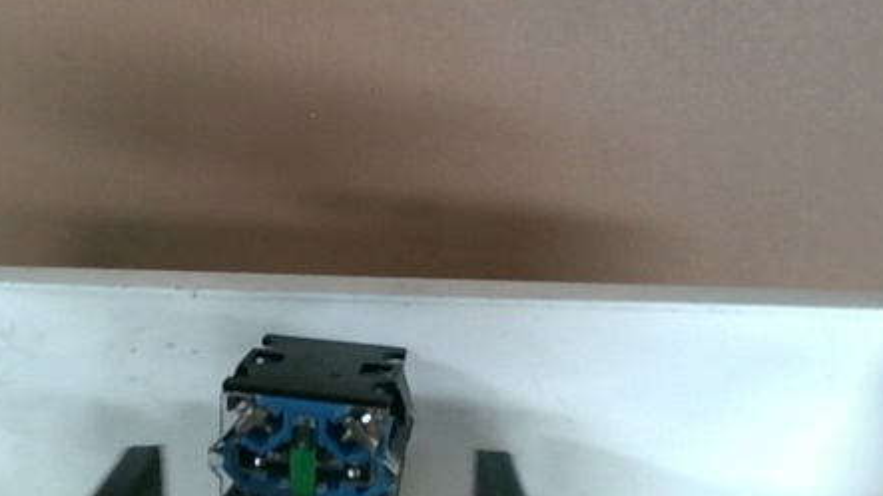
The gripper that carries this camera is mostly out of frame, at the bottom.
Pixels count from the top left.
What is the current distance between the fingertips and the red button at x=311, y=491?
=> Around 1.6 centimetres
